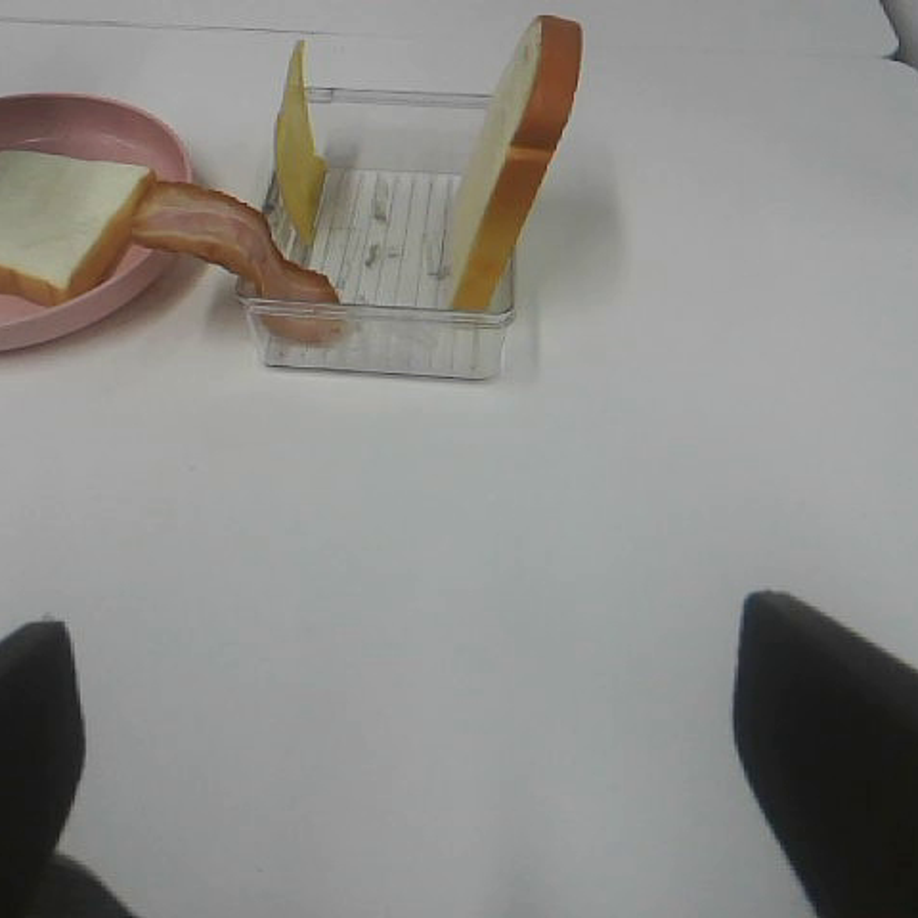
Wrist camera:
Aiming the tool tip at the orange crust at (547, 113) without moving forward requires 7.2 cm to the right and 5.0 cm up.
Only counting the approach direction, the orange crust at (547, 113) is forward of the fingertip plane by 32.2 cm.
